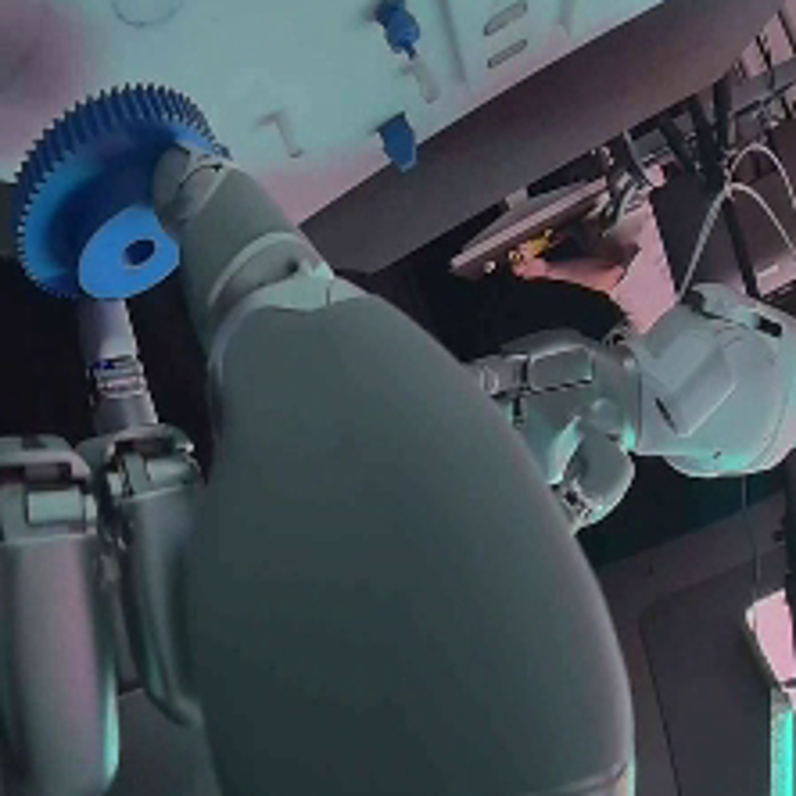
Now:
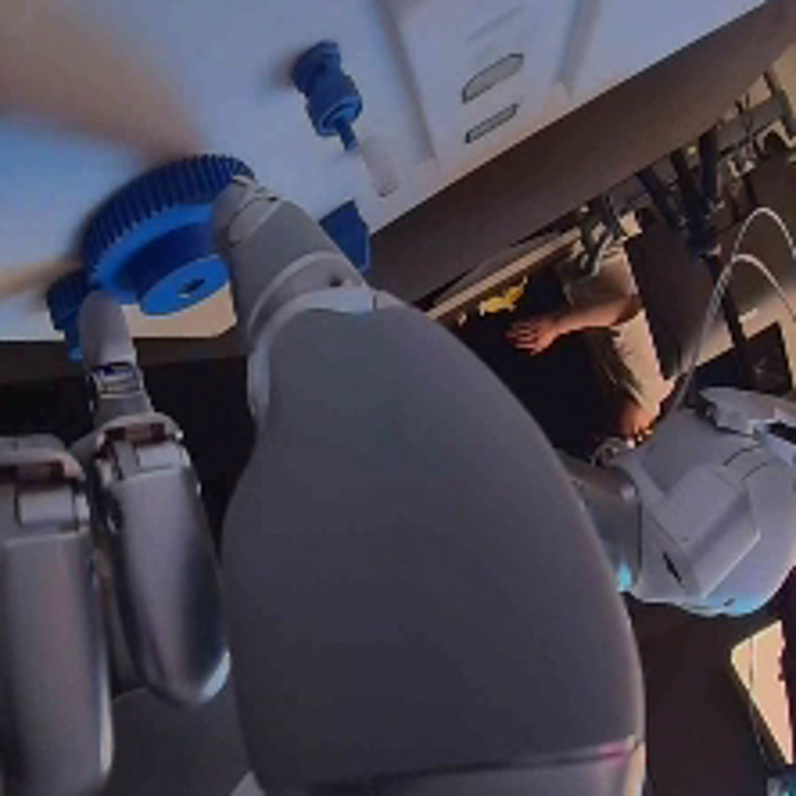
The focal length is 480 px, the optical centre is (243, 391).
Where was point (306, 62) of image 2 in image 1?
[384, 6]
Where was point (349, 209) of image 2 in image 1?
[400, 119]
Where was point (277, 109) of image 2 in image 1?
[365, 35]
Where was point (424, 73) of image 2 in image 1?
[458, 15]
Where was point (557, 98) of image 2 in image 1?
[560, 37]
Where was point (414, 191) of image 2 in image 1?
[451, 107]
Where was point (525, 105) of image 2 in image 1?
[533, 41]
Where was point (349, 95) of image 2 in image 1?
[412, 26]
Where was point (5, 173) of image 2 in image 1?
[201, 58]
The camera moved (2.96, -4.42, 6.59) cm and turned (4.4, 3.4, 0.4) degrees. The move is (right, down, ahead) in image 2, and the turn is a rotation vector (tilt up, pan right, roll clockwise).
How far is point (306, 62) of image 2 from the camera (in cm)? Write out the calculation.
Same point in image 1: (384, 6)
Lens distortion: too large to triangulate
Depth by eye ~ 10.8 cm
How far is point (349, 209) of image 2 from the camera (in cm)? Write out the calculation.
Same point in image 1: (400, 119)
Lens distortion: too large to triangulate
Depth by eye ~ 20.9 cm
